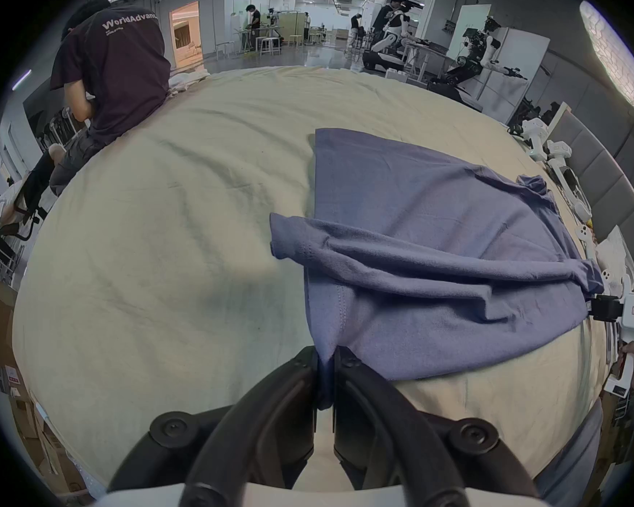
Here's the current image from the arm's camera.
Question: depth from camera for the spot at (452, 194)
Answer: roughly 22.5 cm

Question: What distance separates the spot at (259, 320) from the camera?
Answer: roughly 14.8 cm

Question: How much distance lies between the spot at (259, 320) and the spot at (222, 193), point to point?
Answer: roughly 14.6 cm

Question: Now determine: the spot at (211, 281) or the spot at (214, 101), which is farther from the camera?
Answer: the spot at (214, 101)

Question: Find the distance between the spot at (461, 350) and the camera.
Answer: roughly 13.7 cm

